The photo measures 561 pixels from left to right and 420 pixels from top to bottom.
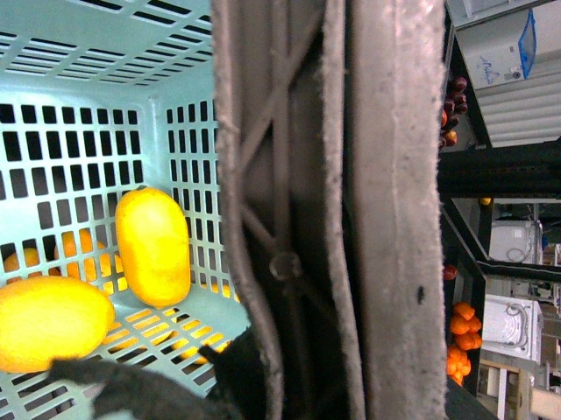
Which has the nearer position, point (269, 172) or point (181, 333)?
point (269, 172)

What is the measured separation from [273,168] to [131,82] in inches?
10.30

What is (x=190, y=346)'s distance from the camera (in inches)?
10.87

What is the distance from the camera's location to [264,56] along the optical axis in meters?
0.077

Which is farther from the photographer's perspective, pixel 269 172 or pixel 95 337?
pixel 95 337

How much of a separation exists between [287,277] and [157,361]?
0.748ft

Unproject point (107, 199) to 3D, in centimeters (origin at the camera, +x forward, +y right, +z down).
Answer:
(31.0, -15.4, -1.4)

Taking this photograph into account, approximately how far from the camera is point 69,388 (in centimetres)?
23.4

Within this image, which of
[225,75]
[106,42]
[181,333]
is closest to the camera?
[225,75]

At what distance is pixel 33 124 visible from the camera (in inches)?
10.08

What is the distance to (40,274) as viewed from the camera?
0.280m

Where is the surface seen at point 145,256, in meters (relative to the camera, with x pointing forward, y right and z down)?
(0.296, -0.115, 0.035)

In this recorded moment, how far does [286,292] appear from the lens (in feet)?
0.270

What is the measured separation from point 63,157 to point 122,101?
68 millimetres

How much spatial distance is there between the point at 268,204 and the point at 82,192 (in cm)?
26.1

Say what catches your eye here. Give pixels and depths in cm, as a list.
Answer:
- oval lemon [48,321]: 23.3 cm
- teal slotted basket [105,52]: 21.5 cm
- elongated mango [152,248]: 29.6 cm

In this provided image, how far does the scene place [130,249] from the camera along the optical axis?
294mm

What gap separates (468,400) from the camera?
112mm
